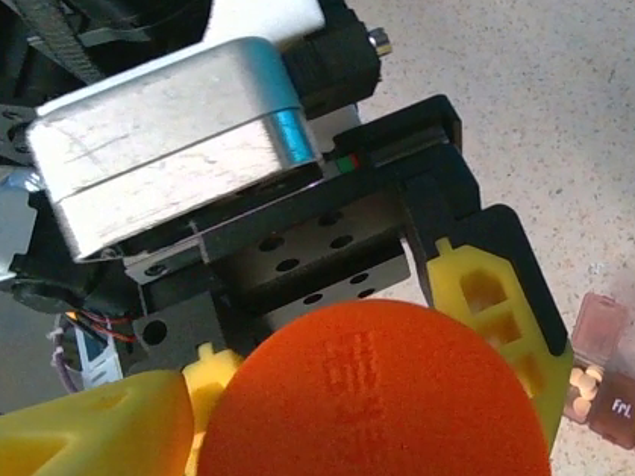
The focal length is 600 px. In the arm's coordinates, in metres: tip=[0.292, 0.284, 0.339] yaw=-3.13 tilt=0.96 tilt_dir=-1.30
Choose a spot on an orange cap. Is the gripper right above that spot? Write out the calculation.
Orange cap: at (373, 423)
Spot straight below the gripper: (414, 399)
Error right in the picture: about -0.001 m
Error up in the picture: about -0.005 m
Picture right, in the arm's axes = (cos(yaw), sin(yaw)) = (cos(-3.13), sin(-3.13)) = (-1.000, -0.012)
Picture up, in the arm's axes = (-sin(yaw), cos(yaw)) = (0.012, -1.000)
Move = error right * picture right + error up * picture up = -0.001 * (-1.000, -0.012) + (-0.005) * (0.012, -1.000) = (0.001, 0.005) m
Goal = tip + move = (0.292, 0.284) + (0.001, 0.005) = (0.293, 0.289) m
Distance to move = sqrt(0.001^2 + 0.005^2) = 0.005 m
Lined up (within 0.02 m)? 0.005 < 0.02, so yes
